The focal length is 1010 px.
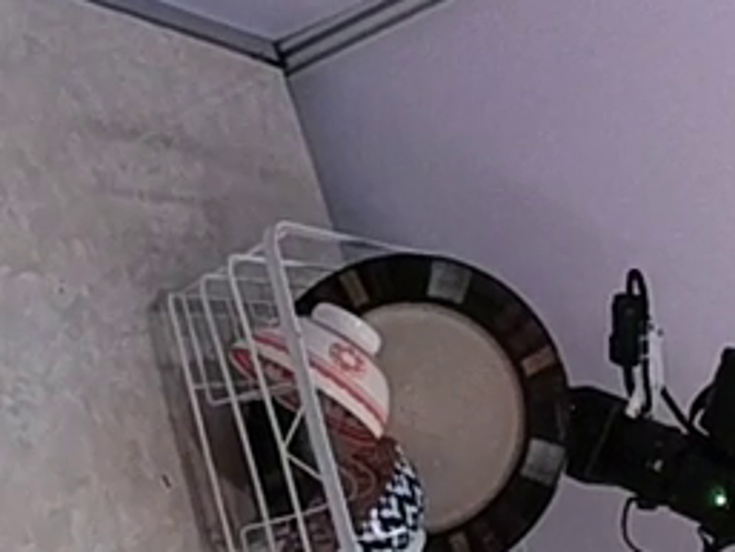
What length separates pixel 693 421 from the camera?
2.330 feet

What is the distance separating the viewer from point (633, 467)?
71.2cm

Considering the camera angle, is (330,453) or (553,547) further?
(553,547)

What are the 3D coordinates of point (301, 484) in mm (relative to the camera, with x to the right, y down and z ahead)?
(-39, 129, 618)

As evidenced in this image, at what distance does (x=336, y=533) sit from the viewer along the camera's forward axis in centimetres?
58.6

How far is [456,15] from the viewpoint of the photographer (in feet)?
3.327

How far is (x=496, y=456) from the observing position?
0.664 metres

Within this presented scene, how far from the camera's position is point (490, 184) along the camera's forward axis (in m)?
0.999

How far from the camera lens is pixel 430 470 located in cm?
67.1

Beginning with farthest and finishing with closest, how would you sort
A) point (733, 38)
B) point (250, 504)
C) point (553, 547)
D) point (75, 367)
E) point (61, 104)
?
point (553, 547), point (733, 38), point (250, 504), point (61, 104), point (75, 367)

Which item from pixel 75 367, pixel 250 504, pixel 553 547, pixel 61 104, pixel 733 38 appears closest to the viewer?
pixel 75 367

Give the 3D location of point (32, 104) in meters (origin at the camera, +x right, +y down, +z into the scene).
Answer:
(-0.214, -0.110, 0.618)

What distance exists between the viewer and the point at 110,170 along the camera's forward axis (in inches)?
26.56

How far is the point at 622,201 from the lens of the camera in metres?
0.948

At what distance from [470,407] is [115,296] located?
24.4cm

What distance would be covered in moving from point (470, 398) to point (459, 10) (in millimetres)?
491

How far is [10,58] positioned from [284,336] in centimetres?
25.2

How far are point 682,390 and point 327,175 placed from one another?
0.427 metres

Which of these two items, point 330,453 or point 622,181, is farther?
point 622,181

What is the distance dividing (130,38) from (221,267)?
0.192 m

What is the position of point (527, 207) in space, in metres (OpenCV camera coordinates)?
(0.158, -0.066, 0.985)

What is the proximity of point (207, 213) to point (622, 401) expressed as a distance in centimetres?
34.7

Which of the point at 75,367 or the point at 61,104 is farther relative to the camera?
the point at 61,104
